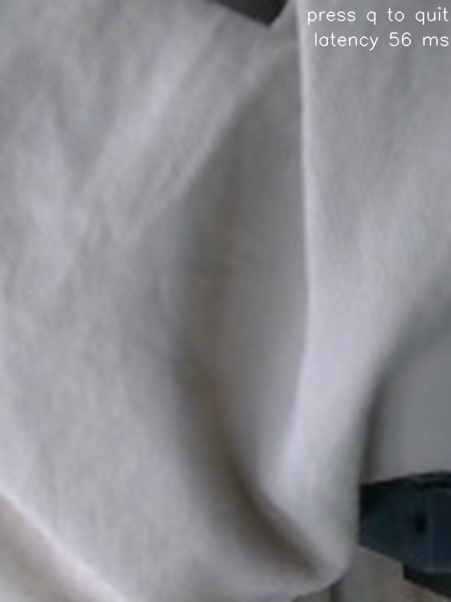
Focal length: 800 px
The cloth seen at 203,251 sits 2.7 inches from the camera.
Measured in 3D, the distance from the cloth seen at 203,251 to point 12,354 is 0.7 inches.
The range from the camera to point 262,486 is 2.8 inches.
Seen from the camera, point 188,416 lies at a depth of 2.7 inches.
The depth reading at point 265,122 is 2.7 inches.
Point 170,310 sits 2.7 inches from the camera.
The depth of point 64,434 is 2.8 inches.
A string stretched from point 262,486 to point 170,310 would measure 0.7 inches.
